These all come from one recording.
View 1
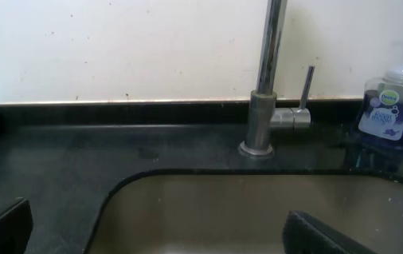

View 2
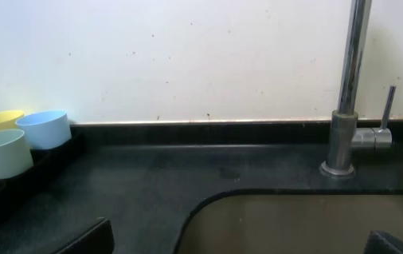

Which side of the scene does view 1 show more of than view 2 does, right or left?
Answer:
right
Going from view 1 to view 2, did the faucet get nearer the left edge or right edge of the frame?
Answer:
right edge
